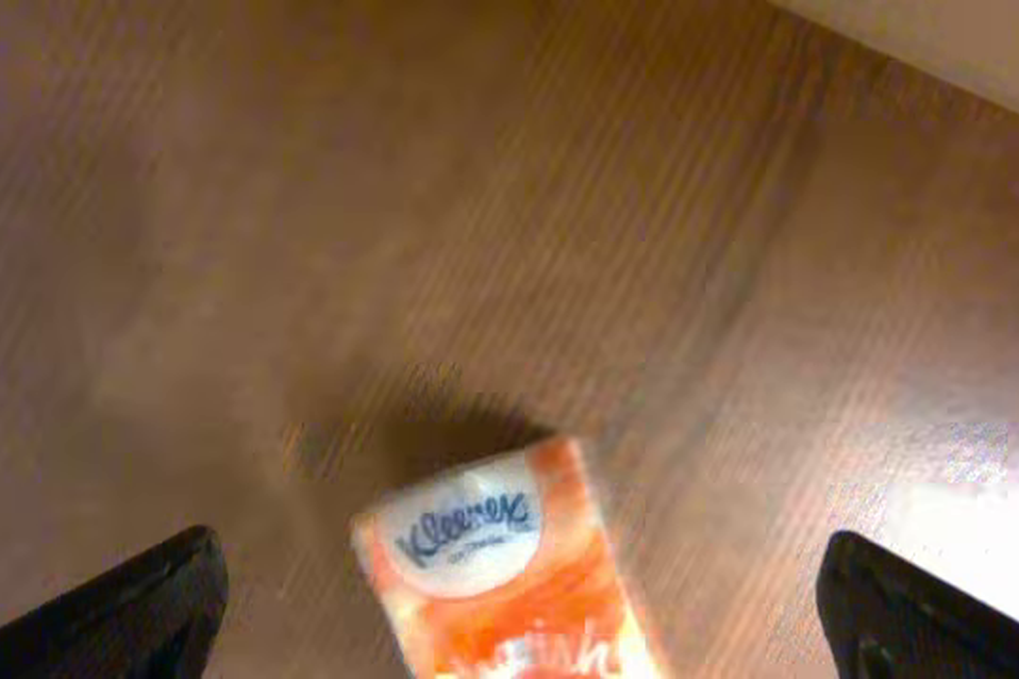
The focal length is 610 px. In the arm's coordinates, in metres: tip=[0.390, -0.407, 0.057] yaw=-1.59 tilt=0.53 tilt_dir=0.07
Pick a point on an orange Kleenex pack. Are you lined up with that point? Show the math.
Orange Kleenex pack: at (497, 564)
Spot straight below the gripper: (533, 498)
Error right in the picture ~ -0.009 m
Error up in the picture ~ -0.016 m
Picture right, in the arm's axes = (cos(yaw), sin(yaw)) = (cos(-1.59), sin(-1.59)) = (-0.019, -1.000)
Picture up, in the arm's axes = (-sin(yaw), cos(yaw)) = (1.000, -0.019)
Move = error right * picture right + error up * picture up = -0.009 * (-0.019, -1.000) + (-0.016) * (1.000, -0.019) = (-0.016, 0.009) m
Target = tip + move = (0.390, -0.407) + (-0.016, 0.009) = (0.374, -0.398) m
Length of the move = sqrt((-0.016)**2 + 0.009**2) = 0.018 m
Lined up (within 0.02 m)? 0.018 < 0.02, so yes
